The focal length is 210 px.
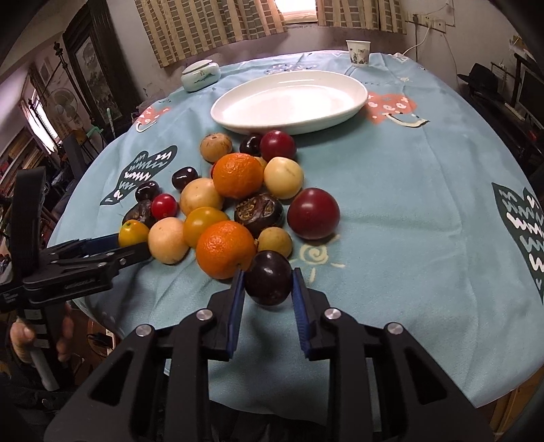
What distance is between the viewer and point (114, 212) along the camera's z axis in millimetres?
261

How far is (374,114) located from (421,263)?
0.246 m

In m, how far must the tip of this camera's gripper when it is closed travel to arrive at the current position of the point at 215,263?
0.038

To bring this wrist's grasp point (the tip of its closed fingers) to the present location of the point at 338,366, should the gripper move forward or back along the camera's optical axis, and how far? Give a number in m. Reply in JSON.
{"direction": "back", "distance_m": 0.081}

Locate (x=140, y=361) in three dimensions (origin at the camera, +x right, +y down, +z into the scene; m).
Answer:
(-0.041, 0.044, 0.046)

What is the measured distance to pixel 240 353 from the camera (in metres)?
0.120

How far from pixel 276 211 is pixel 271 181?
0.102 feet

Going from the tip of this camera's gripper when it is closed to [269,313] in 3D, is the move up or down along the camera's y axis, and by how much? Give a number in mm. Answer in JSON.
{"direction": "down", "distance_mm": 27}

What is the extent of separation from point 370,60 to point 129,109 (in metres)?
1.741

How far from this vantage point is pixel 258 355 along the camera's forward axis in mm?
117

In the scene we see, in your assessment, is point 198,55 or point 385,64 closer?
point 385,64

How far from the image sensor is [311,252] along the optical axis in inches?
6.27

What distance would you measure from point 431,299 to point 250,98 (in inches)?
16.41

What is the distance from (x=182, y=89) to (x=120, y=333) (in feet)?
2.542

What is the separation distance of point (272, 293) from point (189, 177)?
0.179 meters

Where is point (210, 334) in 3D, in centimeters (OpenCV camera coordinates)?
(-2.2, 4.2, 6.8)

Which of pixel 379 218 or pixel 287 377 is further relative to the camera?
pixel 379 218

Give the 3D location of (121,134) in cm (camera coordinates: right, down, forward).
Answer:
(-128.3, -76.1, 135.8)

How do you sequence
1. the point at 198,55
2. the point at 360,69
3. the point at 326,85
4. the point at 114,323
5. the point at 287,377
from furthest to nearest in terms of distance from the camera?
1. the point at 198,55
2. the point at 360,69
3. the point at 326,85
4. the point at 114,323
5. the point at 287,377

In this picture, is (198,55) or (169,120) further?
(198,55)

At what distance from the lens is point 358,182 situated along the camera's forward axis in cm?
19.2

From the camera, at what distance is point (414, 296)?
115 millimetres

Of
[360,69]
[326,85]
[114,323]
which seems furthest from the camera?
[360,69]

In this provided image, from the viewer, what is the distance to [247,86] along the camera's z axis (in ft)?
1.182

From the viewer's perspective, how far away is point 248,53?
985mm

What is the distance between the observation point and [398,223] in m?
0.155

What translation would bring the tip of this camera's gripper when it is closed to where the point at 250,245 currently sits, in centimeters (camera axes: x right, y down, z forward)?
(-1.4, -2.1, 1.3)
